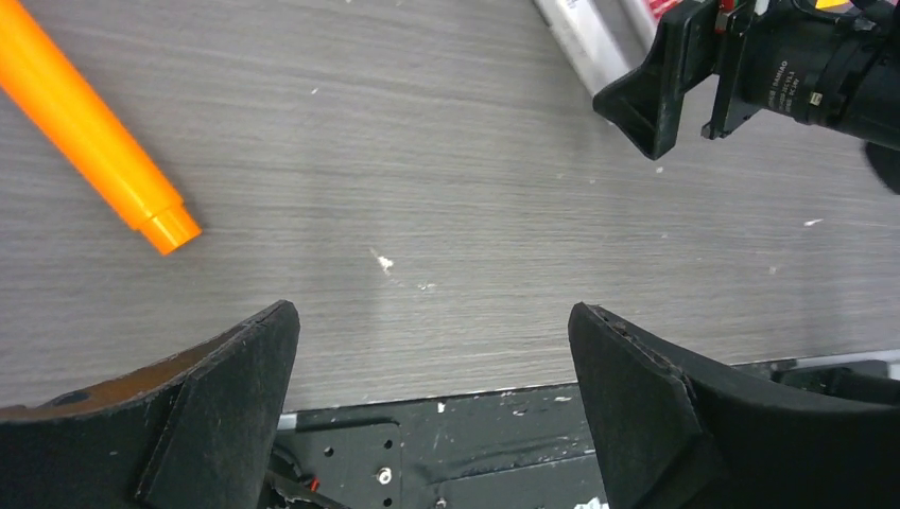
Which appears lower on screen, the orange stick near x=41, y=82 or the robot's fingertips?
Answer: The robot's fingertips.
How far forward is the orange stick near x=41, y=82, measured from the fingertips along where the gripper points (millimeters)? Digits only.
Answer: 136
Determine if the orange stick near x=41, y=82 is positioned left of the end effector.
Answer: Yep.
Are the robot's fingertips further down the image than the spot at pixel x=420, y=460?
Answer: Nope.
